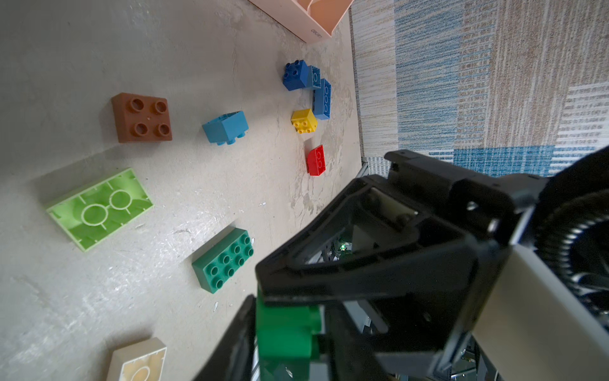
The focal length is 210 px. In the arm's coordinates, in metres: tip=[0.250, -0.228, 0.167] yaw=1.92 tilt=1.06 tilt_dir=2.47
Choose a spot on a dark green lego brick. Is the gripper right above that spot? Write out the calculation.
Dark green lego brick: at (286, 329)
Where the gripper would land: (148, 251)
Offset right in the picture ≈ -0.015 m (measured in the arm's xy plane; from this camera angle, the point appears right of the landing spot)
Offset up in the picture ≈ 0.000 m
Picture right, in the arm's axes = (cos(yaw), sin(yaw)) = (cos(1.92), sin(1.92)) = (-0.342, 0.940)
Picture up, in the arm's axes = (-sin(yaw), cos(yaw)) = (-0.940, -0.342)
Move = offset right · picture right + offset up · picture up = -0.015 · (-0.342, 0.940) + 0.000 · (-0.940, -0.342) = (0.005, -0.014) m
Target = tip + move = (0.250, -0.228) + (0.005, -0.014) = (0.255, -0.242) m
Distance to move = √(0.005² + (-0.014)²) = 0.015 m
Lined up (within 0.02 m)? 0.015 < 0.02, so yes
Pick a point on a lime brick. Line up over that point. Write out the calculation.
Lime brick: at (99, 208)
Where the gripper would land: (148, 251)
Offset right in the picture ≈ -0.035 m
Offset up in the picture ≈ 0.037 m
Picture right, in the arm's axes = (cos(yaw), sin(yaw)) = (cos(1.92), sin(1.92)) = (-0.342, 0.940)
Picture up, in the arm's axes = (-sin(yaw), cos(yaw)) = (-0.940, -0.342)
Move = offset right · picture right + offset up · picture up = -0.035 · (-0.342, 0.940) + 0.037 · (-0.940, -0.342) = (-0.023, -0.046) m
Target = tip + move = (0.250, -0.228) + (-0.023, -0.046) = (0.227, -0.274) m
Distance to move = √((-0.023)² + (-0.046)²) = 0.051 m
Lined up before the move (within 0.02 m)? 0.051 ≥ 0.02, so no
